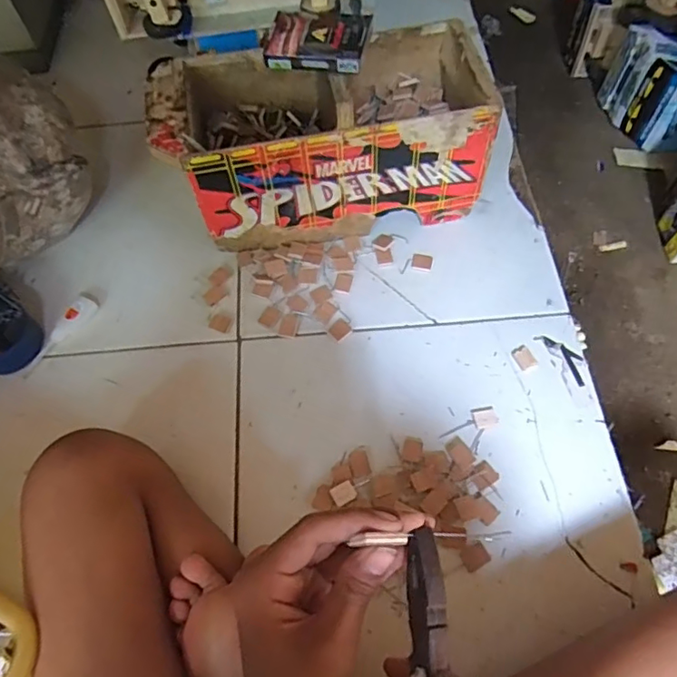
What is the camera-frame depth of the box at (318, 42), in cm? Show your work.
Opposite edges: (266, 39), (365, 46)
Actual span across the view ≈ 9.6 cm
Span in pixels = √((365 − 266)² + (46 − 39)²) = 99 px
Focal length ≈ 550 px
Distance from the camera = focal length × actual span / span in pixels = 550 × 9.6 / 99 = 53.3 cm
